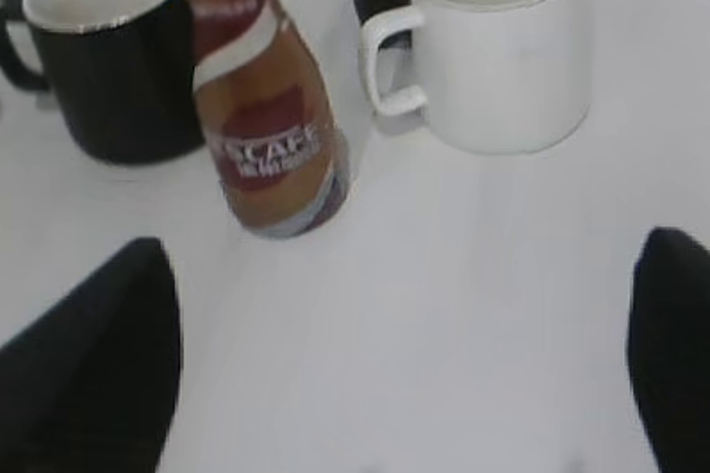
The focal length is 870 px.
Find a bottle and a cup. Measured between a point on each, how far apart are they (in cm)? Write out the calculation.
Bottle: pixel (272, 132), depth ≈ 35.8 cm
Cup: pixel (496, 18), depth ≈ 38.0 cm
Offset in the image plane ≈ 10.6 cm
Depth offset = 38.0 - 35.8 = 2.2 cm
Distance = √(offset in the image plane² + depth offset²) = √(10.6² + 2.2²) = 10.8 cm
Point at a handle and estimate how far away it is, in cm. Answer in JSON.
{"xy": [405, 18], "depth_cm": 39.7}
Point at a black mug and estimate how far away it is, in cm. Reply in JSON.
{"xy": [129, 34], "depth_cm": 40.7}
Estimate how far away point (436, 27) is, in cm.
39.5
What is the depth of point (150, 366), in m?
0.106
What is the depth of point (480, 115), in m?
0.411
